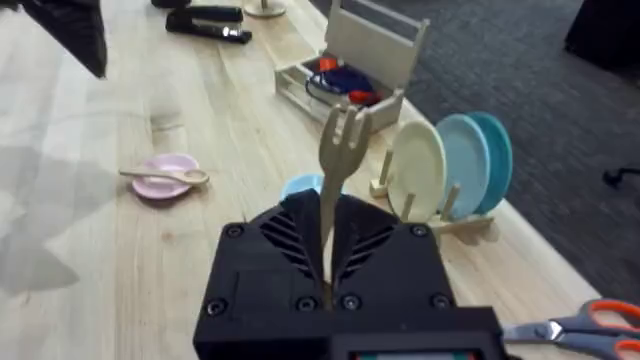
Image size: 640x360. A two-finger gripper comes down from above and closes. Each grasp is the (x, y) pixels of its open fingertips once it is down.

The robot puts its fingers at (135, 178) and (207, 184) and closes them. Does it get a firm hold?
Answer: No

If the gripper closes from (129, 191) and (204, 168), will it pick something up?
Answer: Yes

